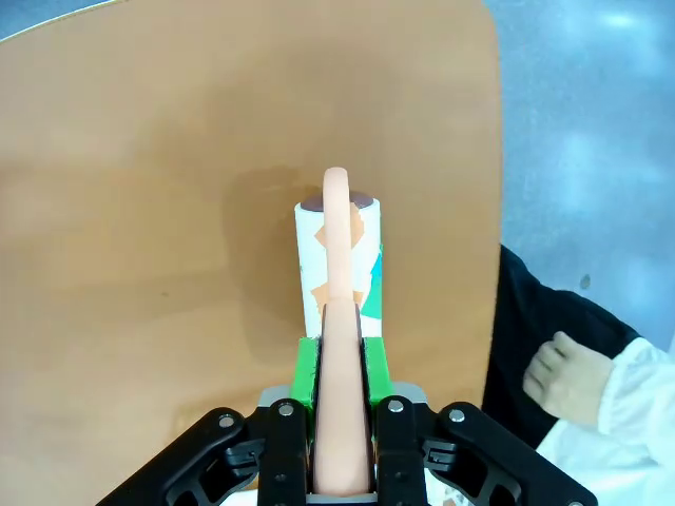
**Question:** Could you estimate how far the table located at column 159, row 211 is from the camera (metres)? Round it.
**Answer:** 0.22m, roughly.

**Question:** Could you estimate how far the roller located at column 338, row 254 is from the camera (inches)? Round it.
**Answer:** Around 6in.

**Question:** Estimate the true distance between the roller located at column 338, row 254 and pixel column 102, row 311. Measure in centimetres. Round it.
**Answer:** Straight line: 18cm.

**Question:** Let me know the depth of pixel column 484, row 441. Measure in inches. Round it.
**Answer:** Looks like 3in.

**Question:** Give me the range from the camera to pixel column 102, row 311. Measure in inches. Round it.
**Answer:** Pixel column 102, row 311 sits about 9in away.

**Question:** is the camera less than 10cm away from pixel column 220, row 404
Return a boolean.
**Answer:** false

